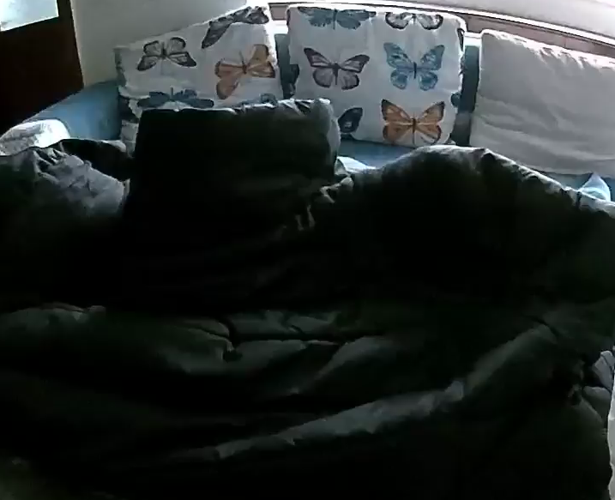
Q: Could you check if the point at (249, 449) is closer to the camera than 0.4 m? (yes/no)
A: yes
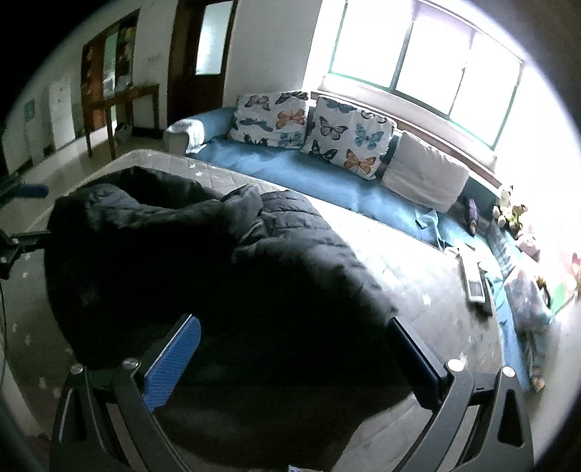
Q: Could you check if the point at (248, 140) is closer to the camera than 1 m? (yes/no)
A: no
